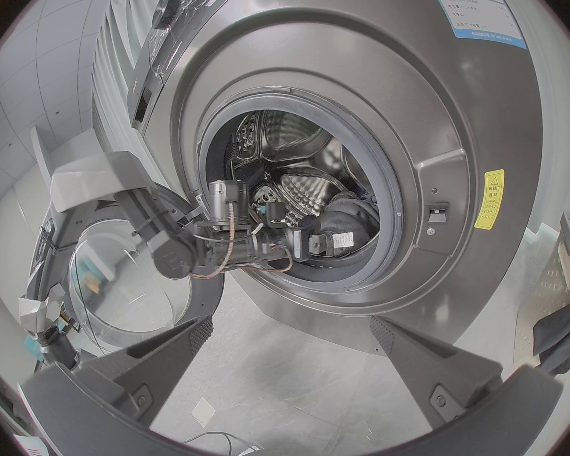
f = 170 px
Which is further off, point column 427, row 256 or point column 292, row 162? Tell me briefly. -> Point column 292, row 162, I'd say.
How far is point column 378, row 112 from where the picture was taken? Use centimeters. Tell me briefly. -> Its depth is about 11 centimeters.
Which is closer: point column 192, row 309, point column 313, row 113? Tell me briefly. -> Point column 313, row 113 is nearer.
